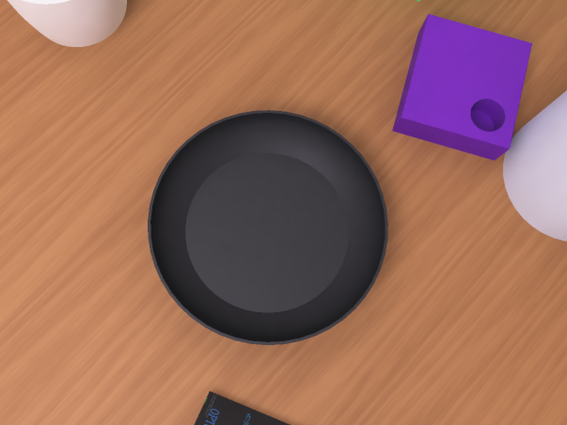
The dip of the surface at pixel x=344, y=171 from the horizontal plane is 45 deg.
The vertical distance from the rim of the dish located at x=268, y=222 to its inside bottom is 2.0 cm.
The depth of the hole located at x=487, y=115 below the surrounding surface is 1.6 cm.
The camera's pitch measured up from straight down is 14 deg.
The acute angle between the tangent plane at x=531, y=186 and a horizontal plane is 90 deg.
